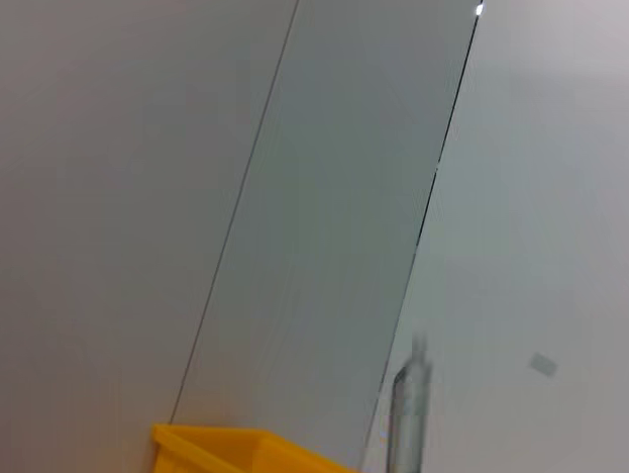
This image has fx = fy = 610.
depth of the spot at pixel (259, 437)	58 cm.
depth at the spot at pixel (43, 62)	37 cm.
farther of the spot at pixel (232, 197) and the spot at pixel (496, 463)	The spot at pixel (496, 463).
camera depth of the spot at pixel (624, 296)	74 cm.
camera-to-spot at pixel (616, 300) distance	74 cm.
the spot at pixel (541, 223) distance to camera	80 cm.
